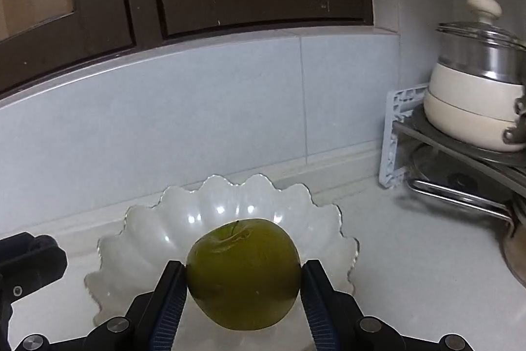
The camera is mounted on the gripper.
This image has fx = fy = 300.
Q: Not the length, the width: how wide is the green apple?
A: A grasp on the green apple requires a jaw opening of about 4.3 cm.
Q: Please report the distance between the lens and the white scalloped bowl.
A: The distance from the camera to the white scalloped bowl comes out to 38.4 cm.
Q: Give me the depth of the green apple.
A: The camera is separated from the green apple by 10.0 cm.
